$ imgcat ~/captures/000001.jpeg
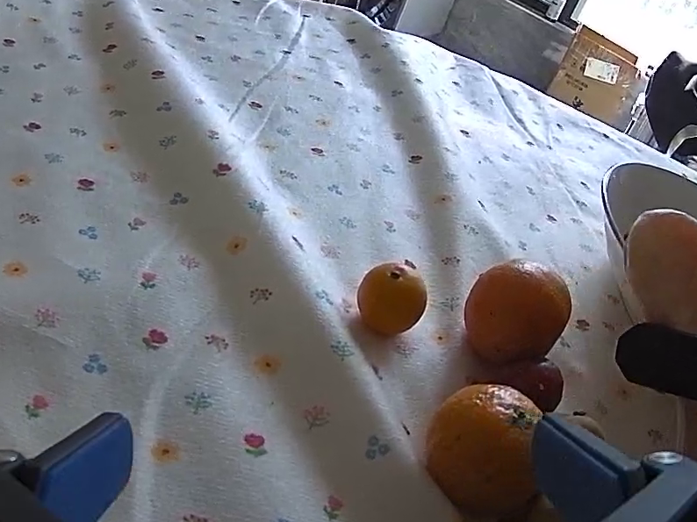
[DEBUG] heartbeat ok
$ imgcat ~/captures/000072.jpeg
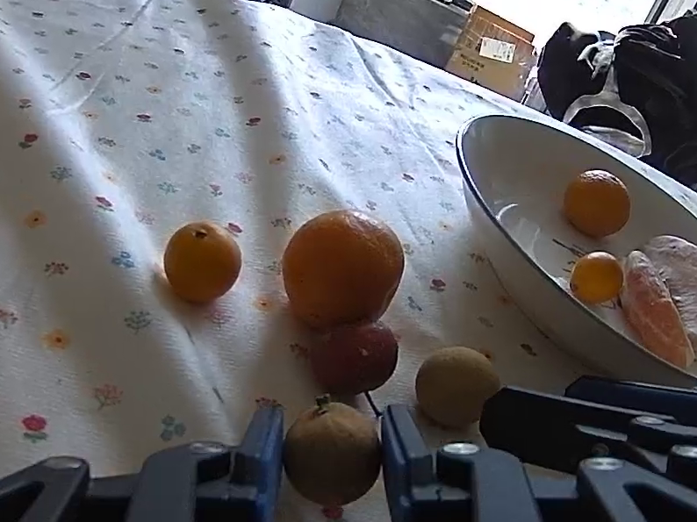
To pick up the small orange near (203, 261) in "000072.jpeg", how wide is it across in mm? 25 mm
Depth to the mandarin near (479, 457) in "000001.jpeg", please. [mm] 177 mm
